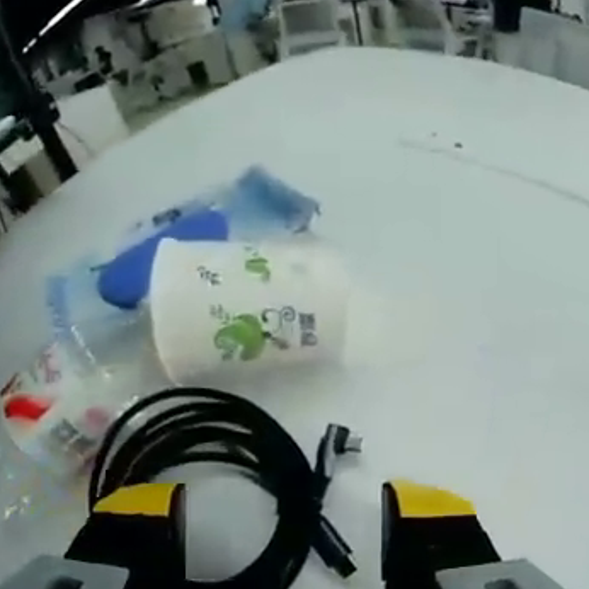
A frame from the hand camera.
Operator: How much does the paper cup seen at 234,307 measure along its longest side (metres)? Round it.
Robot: Around 0.08 meters
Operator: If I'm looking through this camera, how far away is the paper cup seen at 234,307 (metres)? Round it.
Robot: Around 0.15 meters
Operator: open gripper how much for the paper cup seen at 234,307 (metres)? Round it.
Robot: Around 0.06 meters
